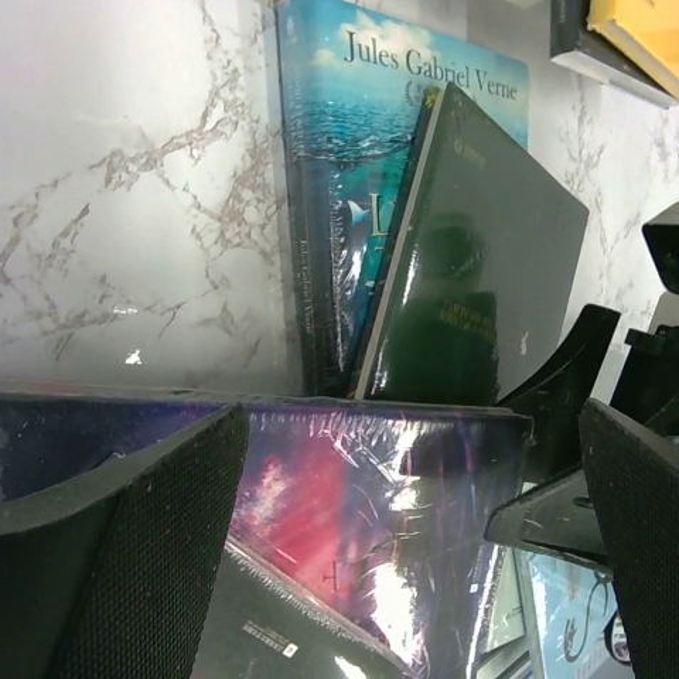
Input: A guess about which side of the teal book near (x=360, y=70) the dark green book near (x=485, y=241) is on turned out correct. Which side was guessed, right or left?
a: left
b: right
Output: b
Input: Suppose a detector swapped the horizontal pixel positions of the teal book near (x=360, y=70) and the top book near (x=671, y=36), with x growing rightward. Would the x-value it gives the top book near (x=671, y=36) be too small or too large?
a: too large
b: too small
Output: b
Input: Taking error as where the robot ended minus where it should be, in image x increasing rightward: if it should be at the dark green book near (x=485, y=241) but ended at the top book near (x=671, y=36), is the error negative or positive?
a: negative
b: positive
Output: b
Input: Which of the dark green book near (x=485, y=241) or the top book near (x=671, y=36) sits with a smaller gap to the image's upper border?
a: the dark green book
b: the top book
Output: b
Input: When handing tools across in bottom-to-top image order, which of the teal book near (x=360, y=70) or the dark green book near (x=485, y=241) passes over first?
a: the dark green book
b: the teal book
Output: a
